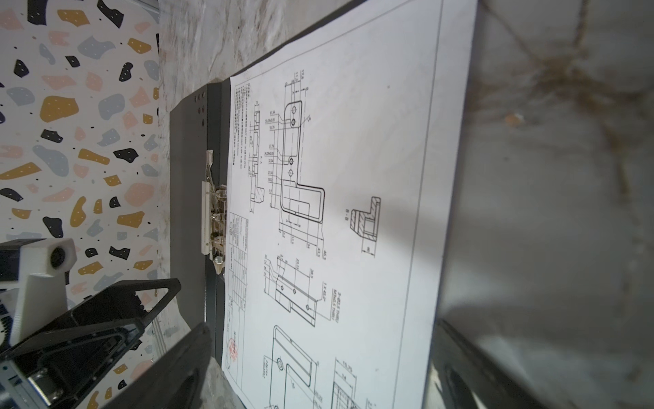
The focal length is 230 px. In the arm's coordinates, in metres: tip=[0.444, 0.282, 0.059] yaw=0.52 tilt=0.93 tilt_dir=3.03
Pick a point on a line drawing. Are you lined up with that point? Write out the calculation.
Line drawing: pixel (364, 220)
Where the gripper would land if lowered straight down: (368, 308)
Offset right in the picture ≈ 0.000 m
Offset up in the picture ≈ 0.043 m
Picture right, in the arm's axes = (cos(yaw), sin(yaw)) = (cos(0.52), sin(0.52)) = (0.868, 0.497)
Picture up, in the arm's axes = (-sin(yaw), cos(yaw)) = (-0.497, 0.868)
Move = offset right * picture right + offset up * picture up = 0.000 * (0.868, 0.497) + 0.043 * (-0.497, 0.868) = (-0.021, 0.037) m
Goal = tip + move = (0.444, 0.282) + (-0.021, 0.037) = (0.423, 0.319) m
Length of the move = sqrt((-0.021)^2 + 0.037^2) = 0.043 m
Lined up (within 0.02 m)? 0.043 >= 0.02, so no
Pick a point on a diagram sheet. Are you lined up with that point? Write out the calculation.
Diagram sheet: pixel (348, 107)
Where the gripper would land if lowered straight down: (368, 308)
Offset right in the picture ≈ -0.007 m
Offset up in the picture ≈ 0.098 m
Picture right, in the arm's axes = (cos(yaw), sin(yaw)) = (cos(0.52), sin(0.52)) = (0.868, 0.497)
Picture up, in the arm's axes = (-sin(yaw), cos(yaw)) = (-0.497, 0.868)
Move = offset right * picture right + offset up * picture up = -0.007 * (0.868, 0.497) + 0.098 * (-0.497, 0.868) = (-0.055, 0.082) m
Goal = tip + move = (0.444, 0.282) + (-0.055, 0.082) = (0.389, 0.364) m
Length of the move = sqrt((-0.055)^2 + 0.082^2) = 0.099 m
Lined up (within 0.02 m)? 0.099 >= 0.02, so no
